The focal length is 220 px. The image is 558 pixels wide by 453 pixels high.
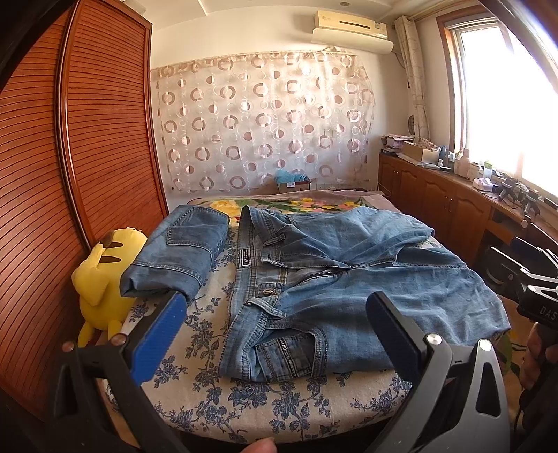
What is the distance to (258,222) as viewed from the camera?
0.483 metres

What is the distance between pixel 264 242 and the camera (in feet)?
1.490

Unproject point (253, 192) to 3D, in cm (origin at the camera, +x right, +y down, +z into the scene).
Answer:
(-24.8, -40.8, 222.6)

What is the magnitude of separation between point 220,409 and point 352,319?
0.643ft

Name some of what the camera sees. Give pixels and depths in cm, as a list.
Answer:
- yellow plush toy (101, 279): 46.2 cm
- bed (279, 404): 17.7 cm
- big blue jeans (349, 279): 33.0 cm

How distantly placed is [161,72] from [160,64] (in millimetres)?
124

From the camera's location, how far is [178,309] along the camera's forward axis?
9.9 centimetres

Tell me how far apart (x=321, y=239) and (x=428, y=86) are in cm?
230.5

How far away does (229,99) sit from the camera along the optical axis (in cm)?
177.1

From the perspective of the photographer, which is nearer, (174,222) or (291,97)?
(174,222)

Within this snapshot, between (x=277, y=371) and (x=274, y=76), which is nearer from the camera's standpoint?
(x=277, y=371)

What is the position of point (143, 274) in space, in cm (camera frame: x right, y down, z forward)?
(-22.1, 7.2, 29.9)

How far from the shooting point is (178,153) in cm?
196.5

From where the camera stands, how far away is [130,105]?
791 mm

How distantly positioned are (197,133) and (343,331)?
7.165 feet

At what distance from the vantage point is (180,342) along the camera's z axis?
0.253m

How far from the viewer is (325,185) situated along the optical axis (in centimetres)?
223.0

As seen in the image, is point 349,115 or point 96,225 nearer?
point 96,225
